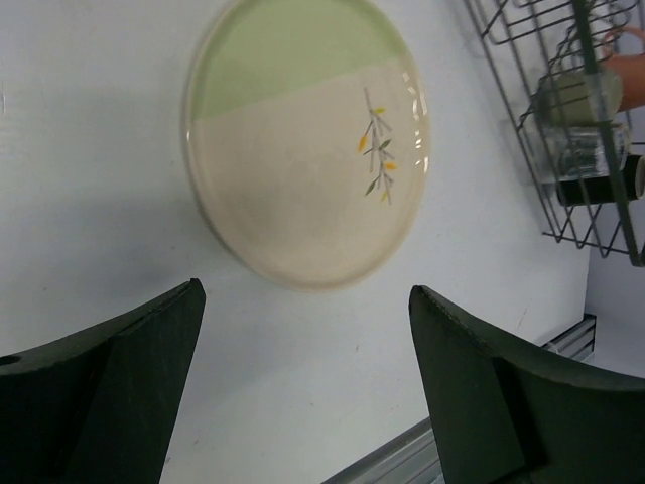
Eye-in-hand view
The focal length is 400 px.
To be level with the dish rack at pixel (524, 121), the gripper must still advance 31 cm.
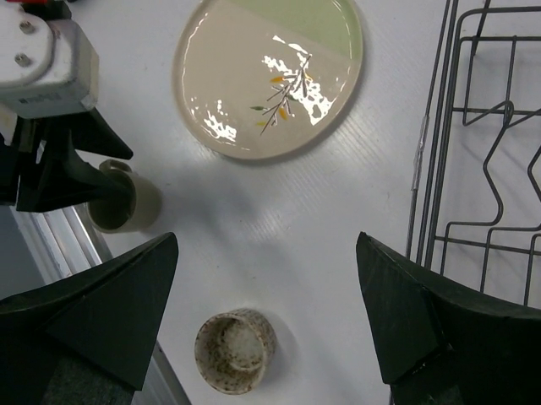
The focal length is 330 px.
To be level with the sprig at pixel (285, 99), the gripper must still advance 21 cm.
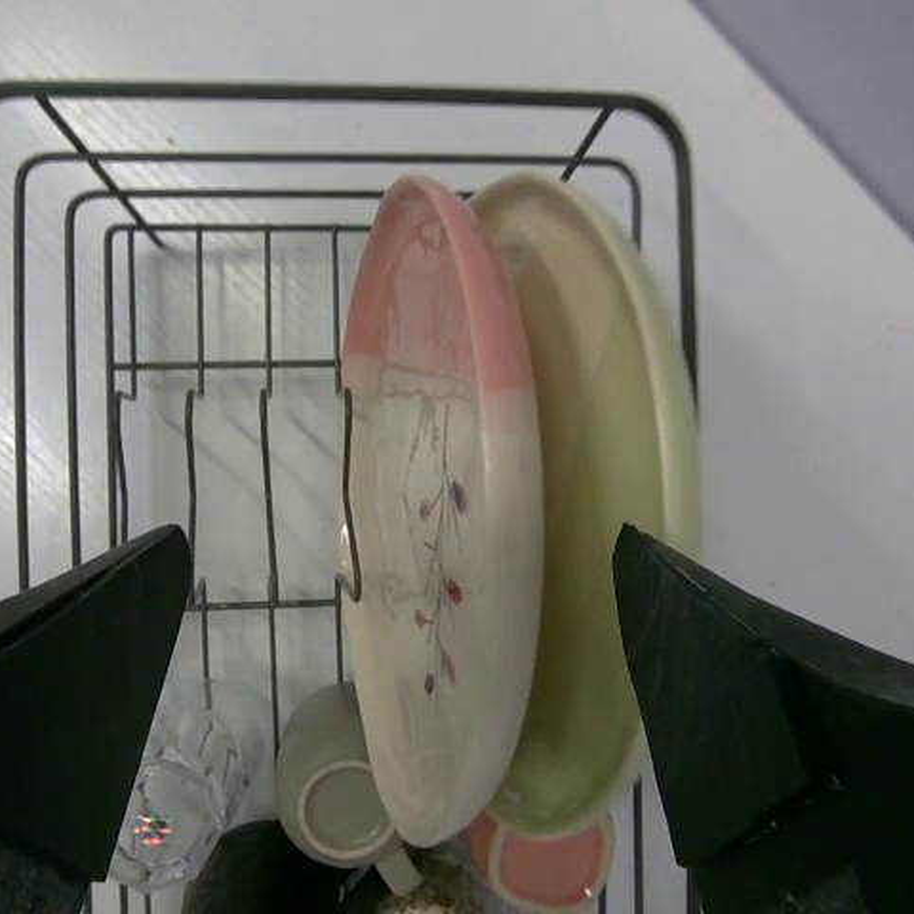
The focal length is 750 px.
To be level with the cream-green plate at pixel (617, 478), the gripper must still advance 3 cm.
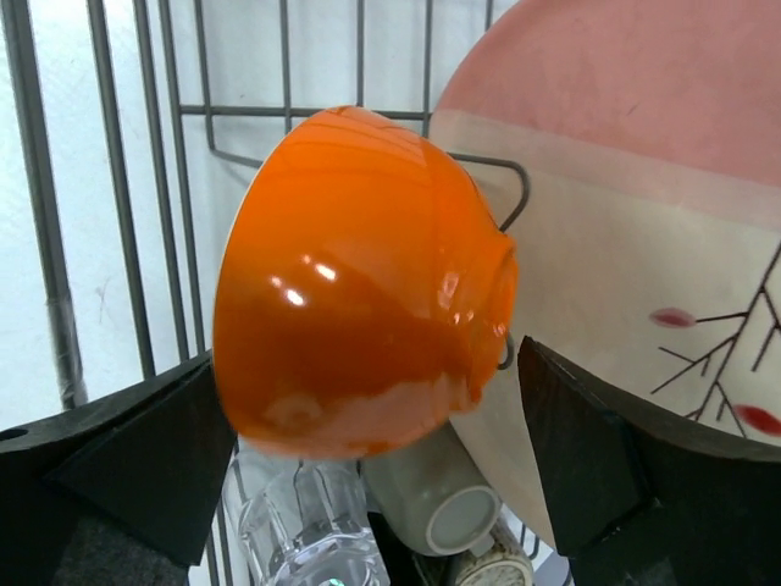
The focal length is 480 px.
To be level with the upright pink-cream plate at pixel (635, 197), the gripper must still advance 3 cm.
